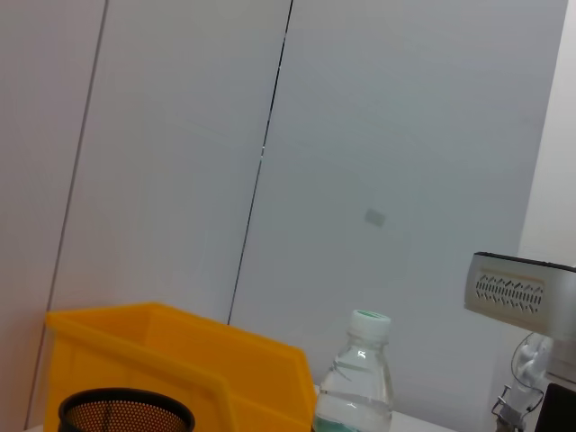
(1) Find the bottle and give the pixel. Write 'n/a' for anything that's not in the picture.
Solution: 355,379
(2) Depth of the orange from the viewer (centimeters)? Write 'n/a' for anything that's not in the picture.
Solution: n/a
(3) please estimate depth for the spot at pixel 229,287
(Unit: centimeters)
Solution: 86.7
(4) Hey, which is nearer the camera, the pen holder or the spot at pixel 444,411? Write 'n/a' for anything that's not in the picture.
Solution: pen holder
